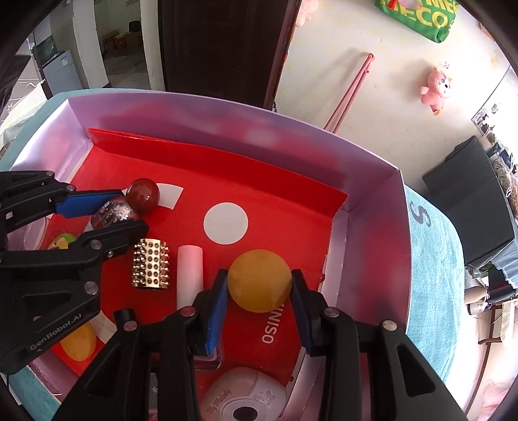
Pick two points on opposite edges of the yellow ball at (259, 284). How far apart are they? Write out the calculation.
Physical size ~ 3.7 cm
Opposite edges: (259, 249), (259, 313)
Apparent size = 313 - 249 = 64 px
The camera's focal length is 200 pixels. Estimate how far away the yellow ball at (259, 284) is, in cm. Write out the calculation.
Distance from the camera = focal length * physical size / apparent size = 200 * 3.7 / 64 = 11.6 cm
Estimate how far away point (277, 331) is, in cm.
11.4
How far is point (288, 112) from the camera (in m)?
1.026
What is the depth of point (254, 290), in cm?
10.6
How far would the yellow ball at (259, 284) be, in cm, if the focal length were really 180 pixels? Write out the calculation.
Distance from the camera = focal length * physical size / apparent size = 180 * 3.7 / 64 = 10.4 cm
